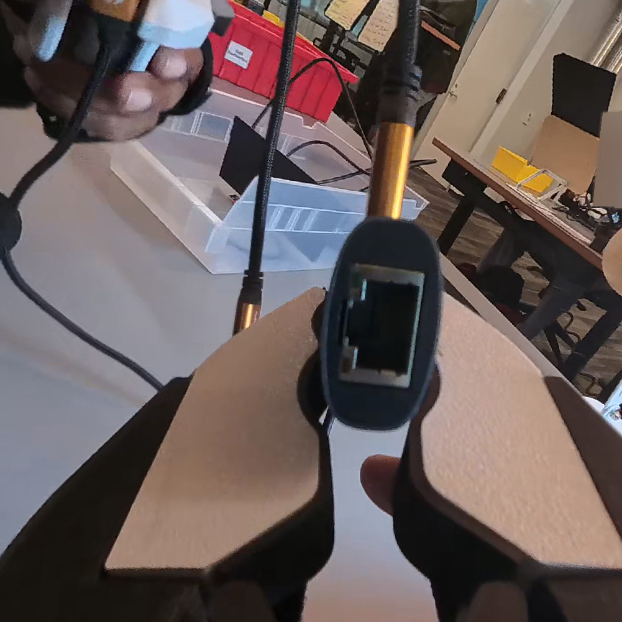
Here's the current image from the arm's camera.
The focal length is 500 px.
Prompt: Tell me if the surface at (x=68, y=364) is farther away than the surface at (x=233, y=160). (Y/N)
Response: N.

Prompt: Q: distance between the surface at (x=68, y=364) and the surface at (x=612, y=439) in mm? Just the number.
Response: 295

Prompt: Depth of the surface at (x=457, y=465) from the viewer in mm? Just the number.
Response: 74

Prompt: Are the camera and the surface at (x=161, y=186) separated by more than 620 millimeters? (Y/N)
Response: N.

